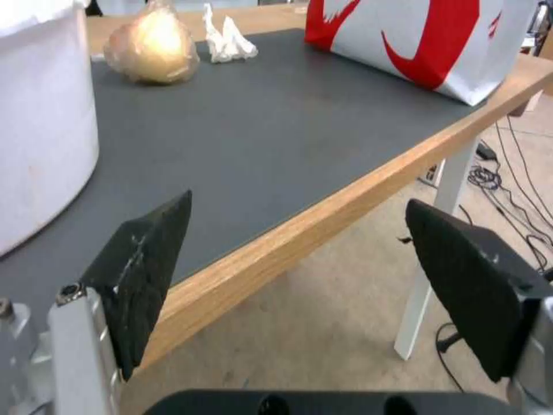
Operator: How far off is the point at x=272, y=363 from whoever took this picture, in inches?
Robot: 35.3
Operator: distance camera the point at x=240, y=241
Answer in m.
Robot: 0.179
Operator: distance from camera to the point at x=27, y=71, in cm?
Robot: 13.6
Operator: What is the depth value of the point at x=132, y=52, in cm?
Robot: 31.0
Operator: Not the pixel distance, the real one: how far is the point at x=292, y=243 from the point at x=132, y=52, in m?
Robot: 0.257
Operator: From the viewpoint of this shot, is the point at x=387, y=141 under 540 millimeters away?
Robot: yes
